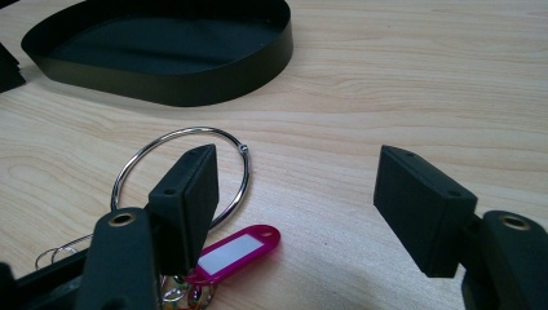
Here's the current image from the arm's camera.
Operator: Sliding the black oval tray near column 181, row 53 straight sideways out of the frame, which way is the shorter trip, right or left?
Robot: left
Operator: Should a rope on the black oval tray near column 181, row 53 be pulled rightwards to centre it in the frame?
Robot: yes
